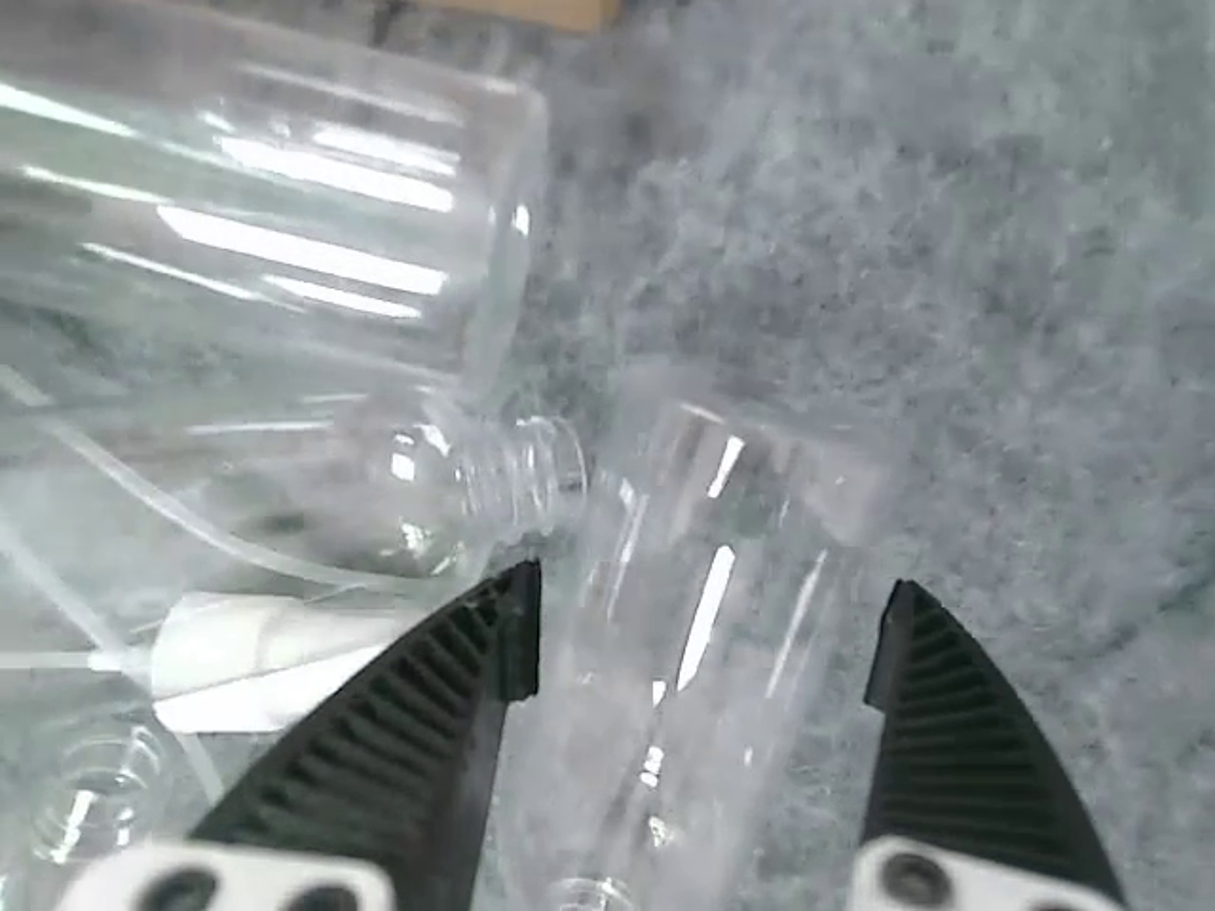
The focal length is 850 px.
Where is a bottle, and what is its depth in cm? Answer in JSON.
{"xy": [735, 507], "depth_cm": 14.9}
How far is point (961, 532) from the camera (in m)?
0.15
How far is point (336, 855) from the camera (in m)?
0.08
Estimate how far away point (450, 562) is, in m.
0.15
